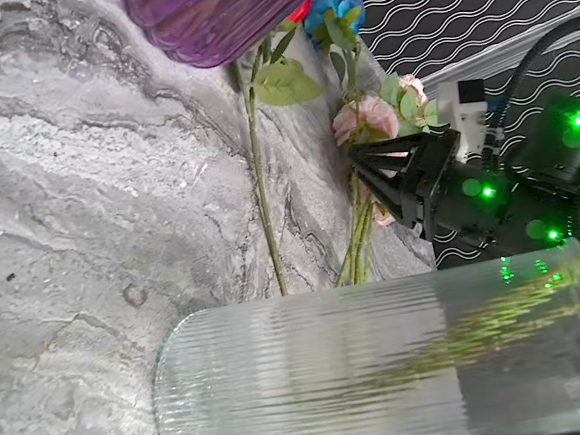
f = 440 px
Depth estimate for pixel (64, 396), please. -> 7.4 inches
For this image, is the camera closer to pixel (448, 55) or not, when compared with pixel (230, 279)? -> nope
Distance of pixel (203, 236) from the lens? -> 11.2 inches
